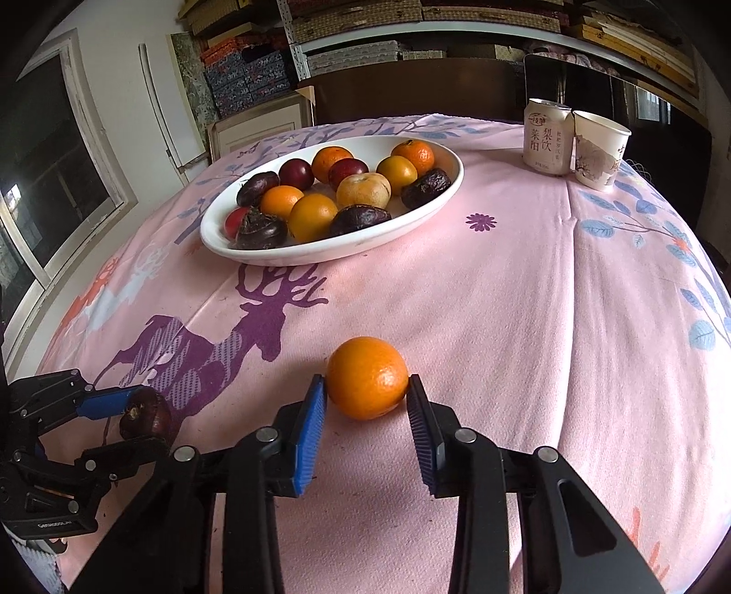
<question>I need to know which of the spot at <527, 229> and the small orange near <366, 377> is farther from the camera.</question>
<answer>My answer is the spot at <527, 229>.</answer>
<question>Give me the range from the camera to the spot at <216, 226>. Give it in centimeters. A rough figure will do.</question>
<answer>Estimated at 24 centimeters.</answer>
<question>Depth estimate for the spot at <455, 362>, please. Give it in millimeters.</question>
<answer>138 millimeters from the camera.</answer>
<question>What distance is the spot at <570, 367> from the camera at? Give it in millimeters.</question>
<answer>The spot at <570, 367> sits about 117 millimeters away.</answer>
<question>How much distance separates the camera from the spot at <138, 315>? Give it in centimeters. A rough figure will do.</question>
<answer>22 centimeters or so.</answer>
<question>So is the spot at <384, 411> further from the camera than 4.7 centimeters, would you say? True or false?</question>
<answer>True</answer>
